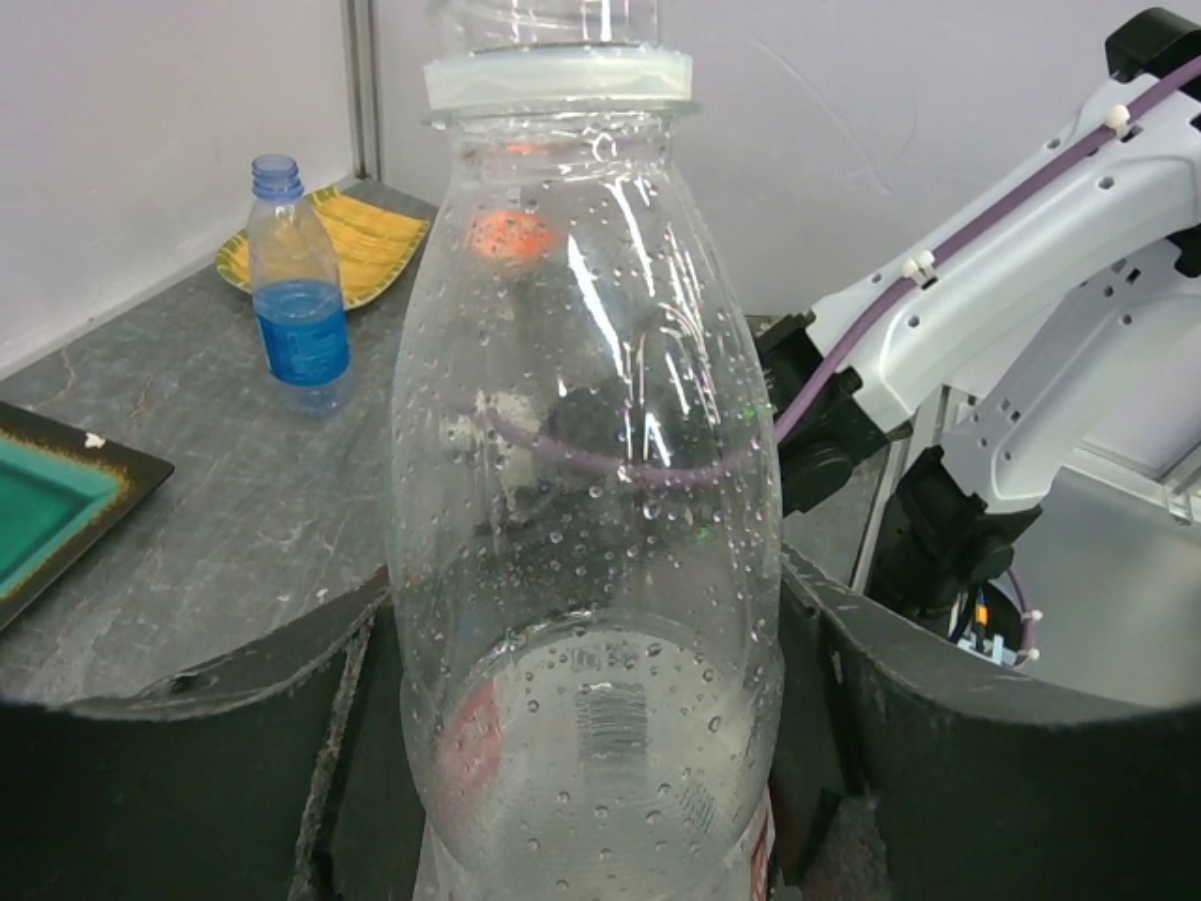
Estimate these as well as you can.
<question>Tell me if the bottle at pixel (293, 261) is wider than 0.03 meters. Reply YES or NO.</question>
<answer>YES</answer>
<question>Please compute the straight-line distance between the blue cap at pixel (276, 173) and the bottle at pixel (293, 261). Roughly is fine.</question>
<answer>0.06 meters</answer>
